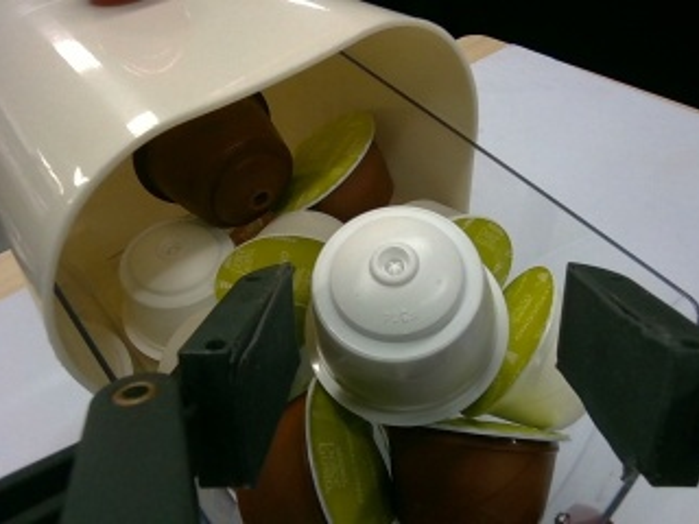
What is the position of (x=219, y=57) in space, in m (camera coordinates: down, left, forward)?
(-0.043, 0.027, 0.102)

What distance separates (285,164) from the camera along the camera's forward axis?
166 mm

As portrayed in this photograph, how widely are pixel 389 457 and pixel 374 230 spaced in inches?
2.52

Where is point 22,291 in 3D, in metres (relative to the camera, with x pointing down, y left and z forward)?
(0.022, 0.245, 0.379)

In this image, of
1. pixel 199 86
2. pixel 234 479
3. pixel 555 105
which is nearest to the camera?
pixel 234 479

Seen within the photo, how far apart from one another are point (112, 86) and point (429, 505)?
11.6cm

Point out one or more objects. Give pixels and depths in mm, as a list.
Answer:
- cream container (92, 99): 100 mm
- white capsule (403, 306): 81 mm

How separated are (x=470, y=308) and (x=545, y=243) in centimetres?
27.9

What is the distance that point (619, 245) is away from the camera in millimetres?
321

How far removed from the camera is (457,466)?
0.11m

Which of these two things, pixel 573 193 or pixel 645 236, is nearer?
pixel 645 236

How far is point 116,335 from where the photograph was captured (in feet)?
0.56

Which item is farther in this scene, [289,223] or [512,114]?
[512,114]

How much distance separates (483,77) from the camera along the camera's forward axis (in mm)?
503

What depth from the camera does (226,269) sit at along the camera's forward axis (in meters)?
0.15

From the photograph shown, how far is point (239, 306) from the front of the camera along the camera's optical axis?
0.273 feet

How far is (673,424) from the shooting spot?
0.07 m

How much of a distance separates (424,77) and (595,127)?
344mm
